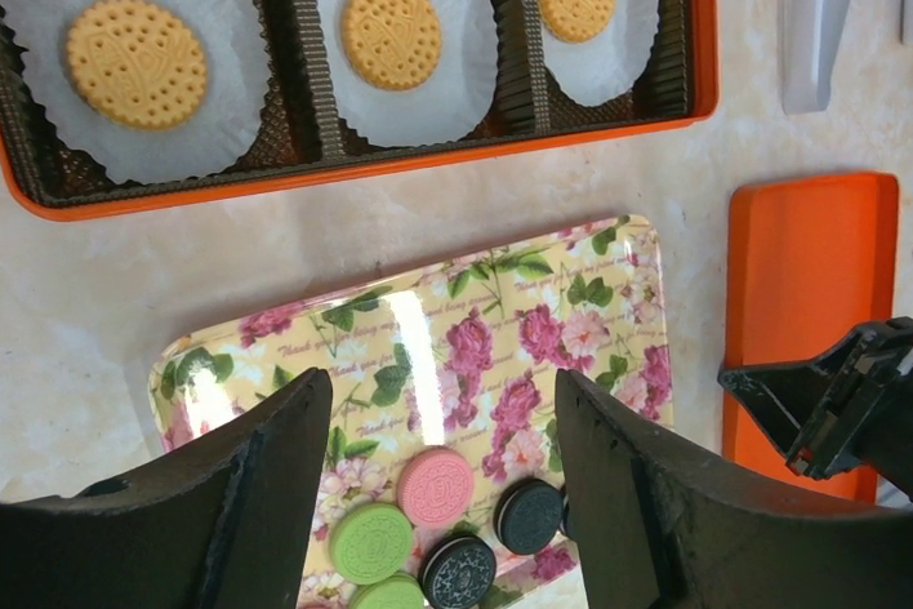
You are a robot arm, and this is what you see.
Operator: If a flashlight at the orange cookie @ (133, 48) were aimed straight at the orange lid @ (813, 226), which way across the photo would its beam point, right or left?
A: right
B: left
Robot: A
Operator: Which way, right or left in the camera's view, would the orange lid move if kicked on the side turned toward the orange cookie @ (133, 48)?
A: right
B: left
Robot: A
Operator: Would an on-camera flash light the green cookie @ (373, 534) less strongly than the orange lid?
A: yes
B: no
Robot: B
